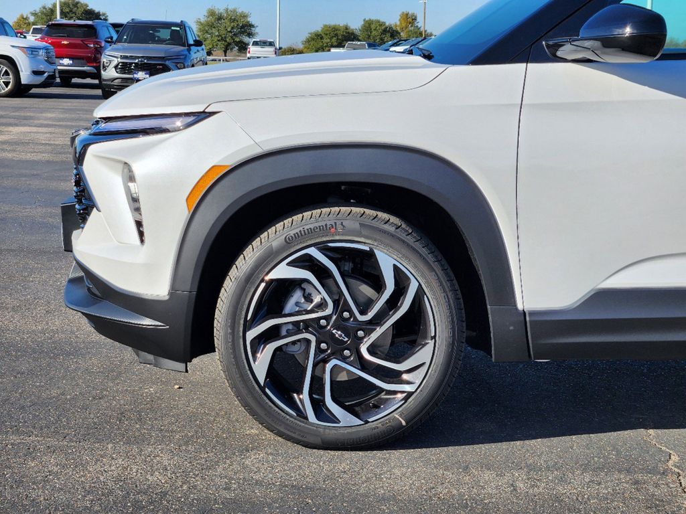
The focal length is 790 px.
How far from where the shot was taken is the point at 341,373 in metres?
2.77

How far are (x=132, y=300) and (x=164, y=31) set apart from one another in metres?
16.8

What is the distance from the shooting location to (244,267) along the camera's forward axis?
2645 millimetres

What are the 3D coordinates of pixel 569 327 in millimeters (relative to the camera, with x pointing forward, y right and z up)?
(2609, 751, -234)

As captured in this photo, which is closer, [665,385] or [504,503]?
[504,503]

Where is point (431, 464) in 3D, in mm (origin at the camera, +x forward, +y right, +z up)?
(2740, 306, -723)

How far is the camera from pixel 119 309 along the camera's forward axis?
2766 millimetres

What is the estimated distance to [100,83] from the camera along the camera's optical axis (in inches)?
702

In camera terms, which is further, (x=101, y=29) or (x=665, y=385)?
(x=101, y=29)

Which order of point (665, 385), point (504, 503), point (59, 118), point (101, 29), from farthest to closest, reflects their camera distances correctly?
point (101, 29)
point (59, 118)
point (665, 385)
point (504, 503)

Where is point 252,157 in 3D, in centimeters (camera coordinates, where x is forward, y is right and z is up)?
(256, -29, 32)

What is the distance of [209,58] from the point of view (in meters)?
55.0

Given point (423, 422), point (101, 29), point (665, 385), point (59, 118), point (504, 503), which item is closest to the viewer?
point (504, 503)

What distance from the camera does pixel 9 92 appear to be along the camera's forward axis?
685 inches

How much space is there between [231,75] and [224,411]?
1290 millimetres

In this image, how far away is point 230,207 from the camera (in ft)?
8.50

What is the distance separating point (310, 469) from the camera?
2688 mm

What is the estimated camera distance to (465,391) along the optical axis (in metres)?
3.35

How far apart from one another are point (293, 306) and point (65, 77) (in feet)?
72.0

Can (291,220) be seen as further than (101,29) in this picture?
No

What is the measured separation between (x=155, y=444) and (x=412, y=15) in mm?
75003

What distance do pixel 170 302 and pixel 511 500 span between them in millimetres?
1288

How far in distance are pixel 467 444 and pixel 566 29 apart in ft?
4.90
